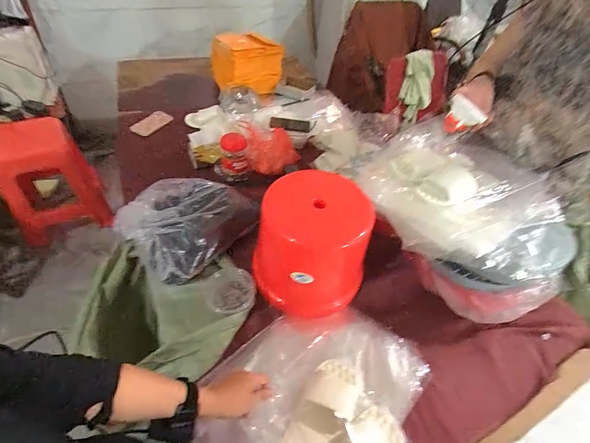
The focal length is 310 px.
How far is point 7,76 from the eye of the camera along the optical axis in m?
1.371

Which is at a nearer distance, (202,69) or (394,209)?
(394,209)

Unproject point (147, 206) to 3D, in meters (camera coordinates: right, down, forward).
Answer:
(-0.382, -0.039, 0.807)

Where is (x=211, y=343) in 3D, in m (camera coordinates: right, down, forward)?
(-0.183, 0.265, 0.678)

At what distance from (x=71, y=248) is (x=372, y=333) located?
1418mm

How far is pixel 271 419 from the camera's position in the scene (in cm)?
58.0

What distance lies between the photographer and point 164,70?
5.218 ft

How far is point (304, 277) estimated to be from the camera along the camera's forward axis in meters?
0.668

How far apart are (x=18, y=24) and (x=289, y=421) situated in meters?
1.863

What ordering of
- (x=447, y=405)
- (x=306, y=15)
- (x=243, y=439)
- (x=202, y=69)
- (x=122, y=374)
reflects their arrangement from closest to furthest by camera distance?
(x=122, y=374)
(x=243, y=439)
(x=447, y=405)
(x=202, y=69)
(x=306, y=15)

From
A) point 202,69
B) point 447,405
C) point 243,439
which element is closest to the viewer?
point 243,439

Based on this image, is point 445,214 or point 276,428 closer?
point 276,428

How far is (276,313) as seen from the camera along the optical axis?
772 mm

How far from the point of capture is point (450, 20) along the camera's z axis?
2.199 m

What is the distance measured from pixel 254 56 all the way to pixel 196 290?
1013 mm

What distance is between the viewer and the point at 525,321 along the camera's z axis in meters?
0.768

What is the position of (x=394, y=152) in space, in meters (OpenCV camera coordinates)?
(0.265, -0.185, 0.830)

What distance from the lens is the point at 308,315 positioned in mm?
749

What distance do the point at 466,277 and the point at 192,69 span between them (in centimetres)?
139.5

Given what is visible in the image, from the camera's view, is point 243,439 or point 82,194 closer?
point 243,439

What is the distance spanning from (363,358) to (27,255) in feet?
4.689

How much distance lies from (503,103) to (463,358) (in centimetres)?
69.1

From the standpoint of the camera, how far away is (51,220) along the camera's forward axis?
4.697ft
